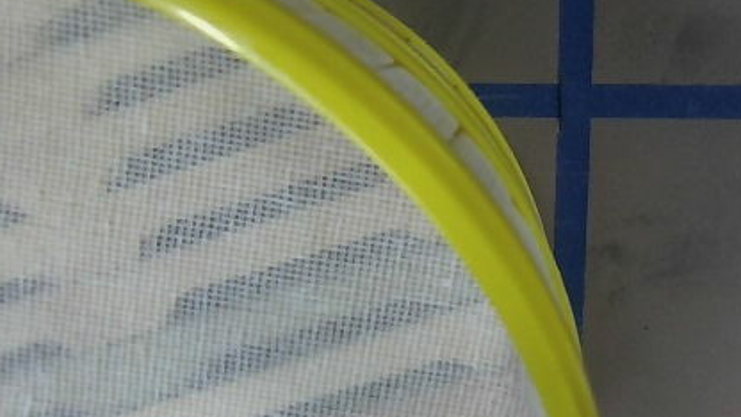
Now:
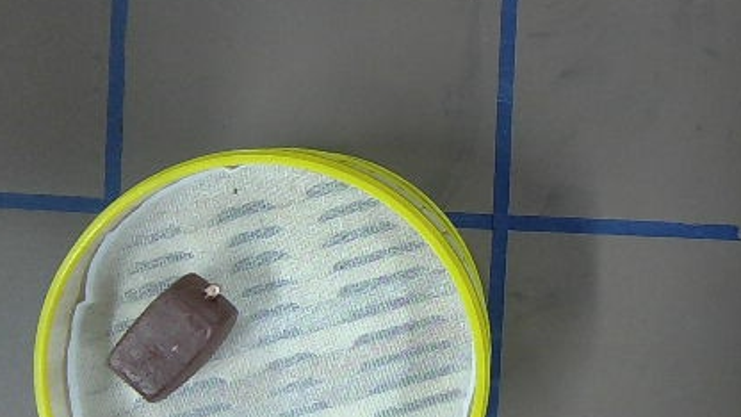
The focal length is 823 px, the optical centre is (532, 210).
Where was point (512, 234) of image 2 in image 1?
[599, 125]
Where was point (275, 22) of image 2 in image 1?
out of view
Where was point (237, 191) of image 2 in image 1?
out of view
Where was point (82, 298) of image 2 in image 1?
out of view
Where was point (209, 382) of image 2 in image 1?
out of view
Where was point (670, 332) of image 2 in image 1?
out of view
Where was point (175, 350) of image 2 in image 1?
out of view
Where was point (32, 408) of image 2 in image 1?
out of view
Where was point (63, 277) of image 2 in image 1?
out of view
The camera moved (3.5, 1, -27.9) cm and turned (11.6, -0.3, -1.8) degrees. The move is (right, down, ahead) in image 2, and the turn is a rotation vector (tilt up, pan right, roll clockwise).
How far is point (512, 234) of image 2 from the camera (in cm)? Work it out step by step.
Same point in image 1: (599, 125)
Lens distortion: small
With the camera's turn undone = (599, 125) rotated by (-11.6, 0.3, 1.8) degrees = (603, 294)
Shift in x = 603 - 512 = 91 px
Pixels from centre = 603 - 532 = 71 px
Depth = (focal length · move right - pixels from centre · move ahead) / shift = (823 · 3.5 - 71 · (-27.9)) / 91 = (2880.5 - (-1980.9)) / 91 = 4861.4 / 91 = 53.4 cm
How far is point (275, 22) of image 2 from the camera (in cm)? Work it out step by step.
Same point in image 1: out of view, so can't triangulate
Depth by eye ≈ 51.7 cm
